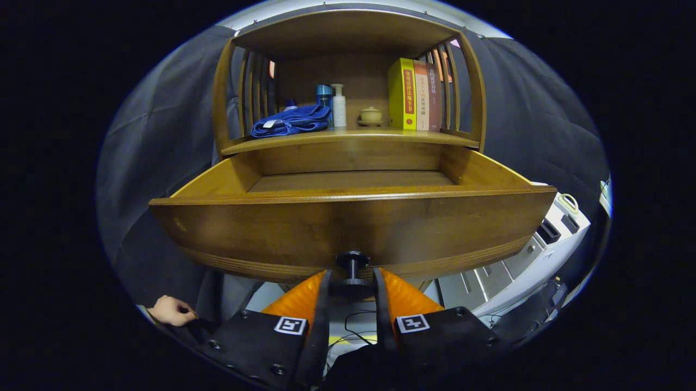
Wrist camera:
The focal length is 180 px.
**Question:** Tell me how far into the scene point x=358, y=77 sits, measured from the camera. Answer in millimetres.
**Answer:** 510 millimetres

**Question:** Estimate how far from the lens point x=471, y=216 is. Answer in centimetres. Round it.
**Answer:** 13 centimetres

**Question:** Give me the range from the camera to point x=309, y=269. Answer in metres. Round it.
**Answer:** 0.15 metres

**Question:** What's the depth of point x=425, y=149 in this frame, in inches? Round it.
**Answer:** 15 inches

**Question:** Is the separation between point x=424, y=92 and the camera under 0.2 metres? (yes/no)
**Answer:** No

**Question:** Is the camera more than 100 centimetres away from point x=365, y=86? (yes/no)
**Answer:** No

